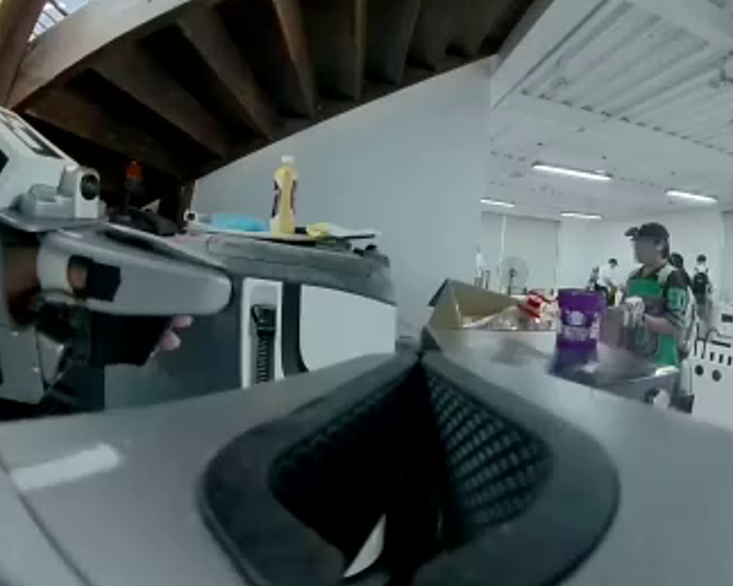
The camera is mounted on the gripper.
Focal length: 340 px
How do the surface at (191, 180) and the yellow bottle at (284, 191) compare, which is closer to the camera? the yellow bottle at (284, 191)
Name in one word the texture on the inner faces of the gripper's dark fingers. Ridged
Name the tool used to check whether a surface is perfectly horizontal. A spirit level
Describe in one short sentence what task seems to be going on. Someone seems to be using a hand-held gripper around tables with various items on them.
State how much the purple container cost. Can't tell from the photo
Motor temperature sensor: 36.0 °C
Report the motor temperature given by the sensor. 36.0 °C
